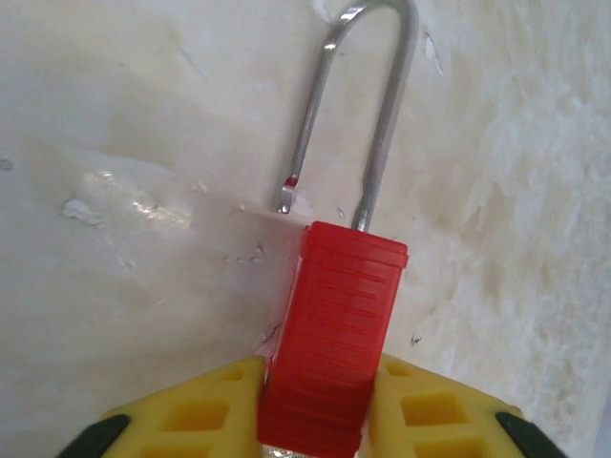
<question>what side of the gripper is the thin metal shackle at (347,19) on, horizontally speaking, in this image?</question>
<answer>right</answer>
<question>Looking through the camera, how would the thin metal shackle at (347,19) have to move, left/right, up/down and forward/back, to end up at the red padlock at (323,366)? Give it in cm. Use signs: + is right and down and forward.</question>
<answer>[-0.8, 9.0, -2.9]</answer>
